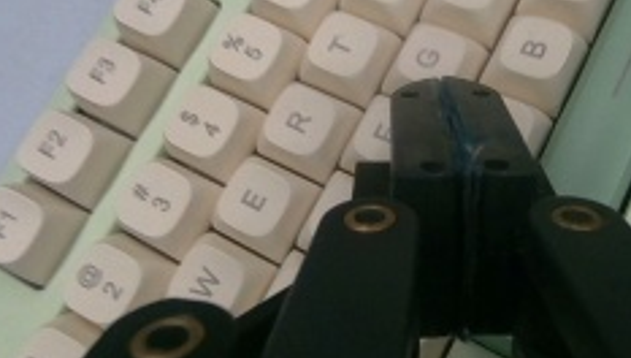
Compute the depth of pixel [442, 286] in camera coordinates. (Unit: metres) 0.086 m
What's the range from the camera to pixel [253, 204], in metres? 0.123 m
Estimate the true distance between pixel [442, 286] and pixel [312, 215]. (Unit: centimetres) 4.0 cm
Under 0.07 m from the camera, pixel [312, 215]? nope
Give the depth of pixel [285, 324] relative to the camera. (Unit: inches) 2.4 in
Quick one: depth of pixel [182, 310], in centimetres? 6.9 cm
